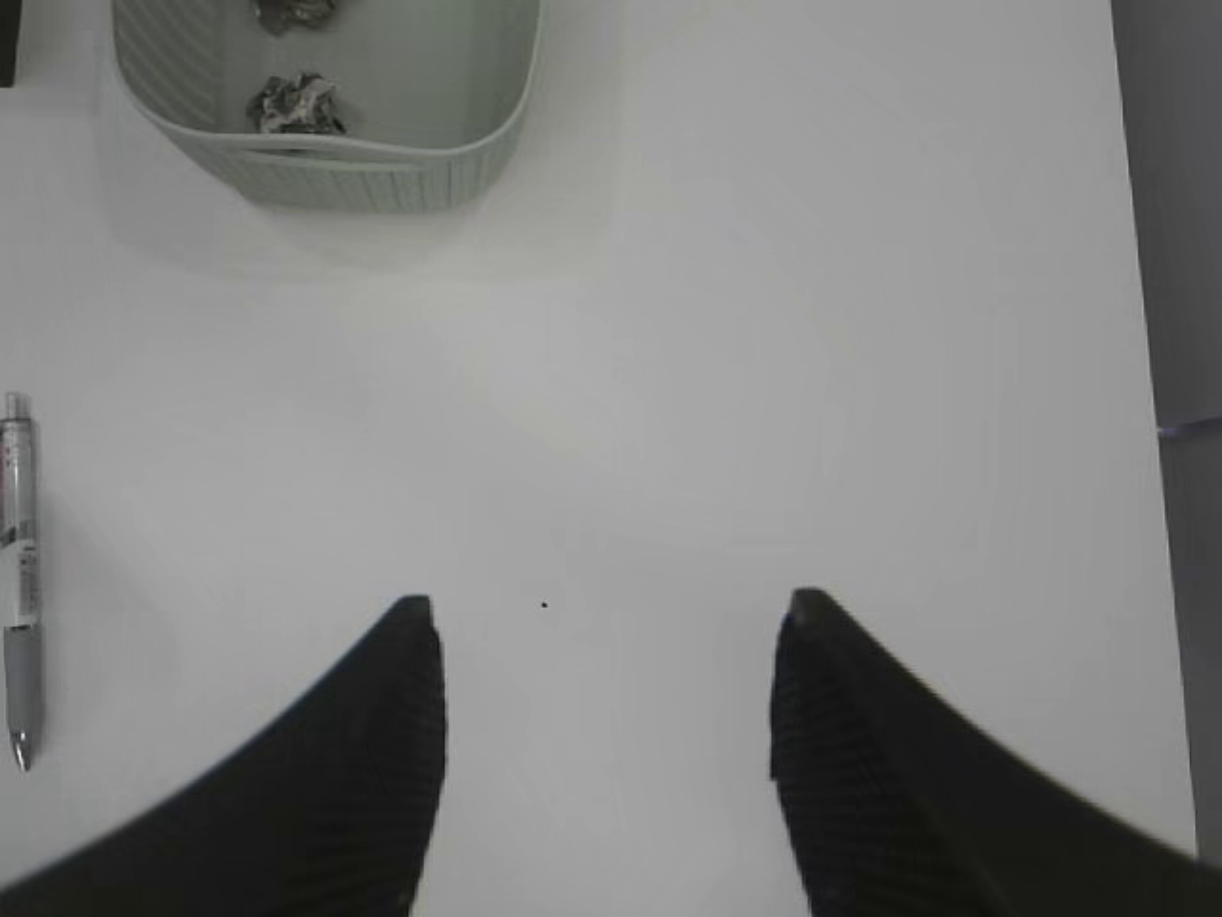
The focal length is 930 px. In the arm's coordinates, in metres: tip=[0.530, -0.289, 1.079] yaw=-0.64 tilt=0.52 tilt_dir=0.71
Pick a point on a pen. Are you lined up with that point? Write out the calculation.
Pen: pixel (20, 501)
Where the gripper would land: (511, 532)
Gap right in the picture ≈ -0.198 m
Gap up in the picture ≈ 0.016 m
Picture right, in the arm's axes = (cos(yaw), sin(yaw)) = (cos(-0.64), sin(-0.64)) = (0.802, -0.597)
Picture up, in the arm's axes = (-sin(yaw), cos(yaw)) = (0.597, 0.802)
Move = gap right · picture right + gap up · picture up = -0.198 · (0.802, -0.597) + 0.016 · (0.597, 0.802) = (-0.149, 0.131) m
New position = tip + move = (0.530, -0.289) + (-0.149, 0.131) = (0.381, -0.158) m
Distance to move = √((-0.149)² + 0.131²) = 0.198 m
Lined up (within 0.02 m)? 0.198 ≥ 0.02, so no
